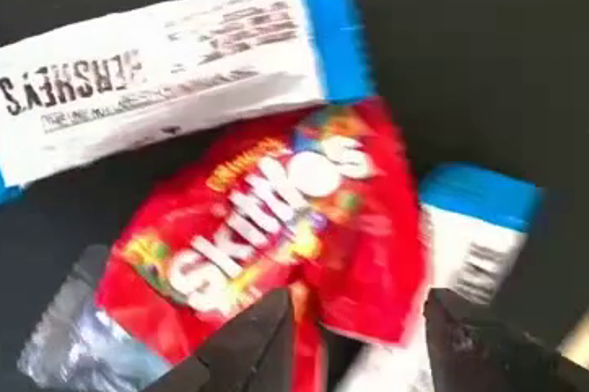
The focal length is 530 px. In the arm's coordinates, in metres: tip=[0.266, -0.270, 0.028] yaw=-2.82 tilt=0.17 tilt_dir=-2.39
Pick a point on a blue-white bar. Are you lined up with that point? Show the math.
Blue-white bar: at (459, 246)
Where the gripper would land: (351, 286)
Gap right in the image ≈ 0.030 m
Gap up in the image ≈ 0.007 m
Image right, in the arm's axes = (cos(yaw), sin(yaw)) = (cos(-2.82), sin(-2.82)) = (-0.949, -0.316)
Image up, in the arm's axes = (-sin(yaw), cos(yaw)) = (0.316, -0.949)
Move = gap right · image right + gap up · image up = 0.030 · (-0.949, -0.316) + 0.007 · (0.316, -0.949) = (-0.026, -0.016) m
Target = tip + move = (0.266, -0.270) + (-0.026, -0.016) = (0.240, -0.286) m
Length of the move = √((-0.026)² + (-0.016)²) = 0.031 m
Lined up (within 0.02 m)? 0.031 ≥ 0.02, so no
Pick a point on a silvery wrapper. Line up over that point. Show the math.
Silvery wrapper: at (74, 344)
Where the gripper would land: (351, 286)
Gap right in the image ≈ -0.068 m
Gap up in the image ≈ -0.017 m
Image right, in the arm's axes = (cos(yaw), sin(yaw)) = (cos(-2.82), sin(-2.82)) = (-0.949, -0.316)
Image up, in the arm's axes = (-sin(yaw), cos(yaw)) = (0.316, -0.949)
Move = gap right · image right + gap up · image up = -0.068 · (-0.949, -0.316) + (-0.017) · (0.316, -0.949) = (0.059, 0.038) m
Target = tip + move = (0.266, -0.270) + (0.059, 0.038) = (0.325, -0.232) m
Length of the move = √(0.059² + 0.038²) = 0.070 m
Lined up already (within 0.02 m)? 0.070 ≥ 0.02, so no
